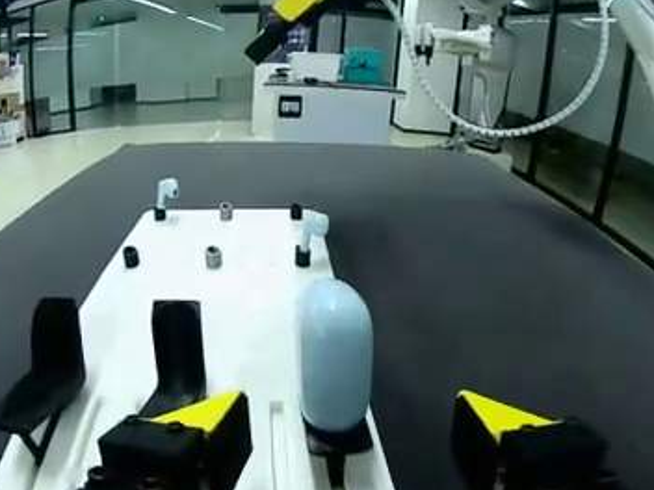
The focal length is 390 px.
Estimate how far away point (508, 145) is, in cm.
362.1
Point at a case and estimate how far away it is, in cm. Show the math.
Pixel: (335, 353)
Opposite edges: (301, 356), (370, 356)
Apparent size = 370 - 301 = 69 px
True size ≈ 2.0 cm
Distance = focal length × true size / apparent size = 390 × 2.0 / 69 = 11.3 cm
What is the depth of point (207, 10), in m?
4.071
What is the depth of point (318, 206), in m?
0.380
